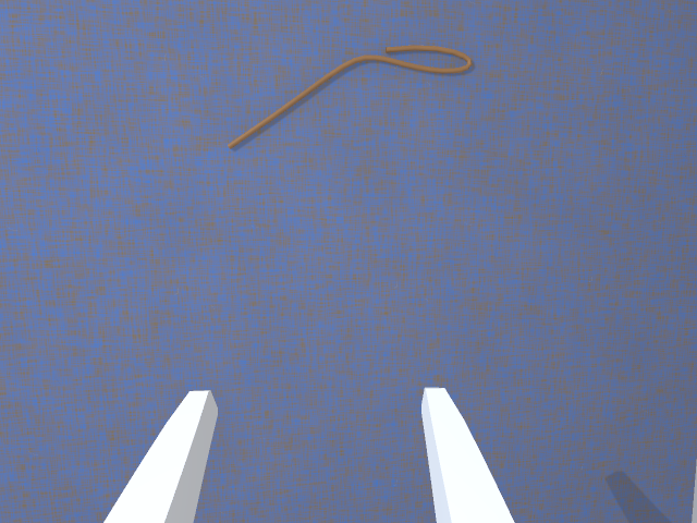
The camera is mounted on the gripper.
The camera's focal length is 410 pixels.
1. What's the distance between point 243,257 and point 540,57?
A) 16.0 centimeters B) 30.2 centimeters
B
2. Depth to point 540,57, please.
A) 19.9 centimeters B) 35.0 centimeters
B
3. Tell me if point 562,482 is nearer to the camera than 18 centimeters.
A) No B) Yes
A
